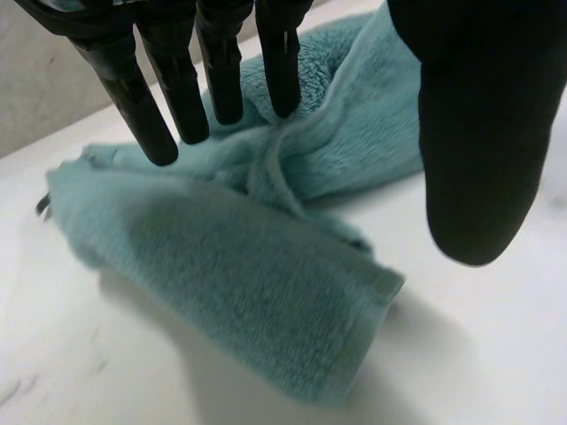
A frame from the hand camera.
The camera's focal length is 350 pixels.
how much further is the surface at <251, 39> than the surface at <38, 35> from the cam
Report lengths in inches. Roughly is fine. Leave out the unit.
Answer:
7
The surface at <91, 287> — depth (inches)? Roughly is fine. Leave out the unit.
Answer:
8
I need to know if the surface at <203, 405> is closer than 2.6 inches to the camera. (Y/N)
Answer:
N
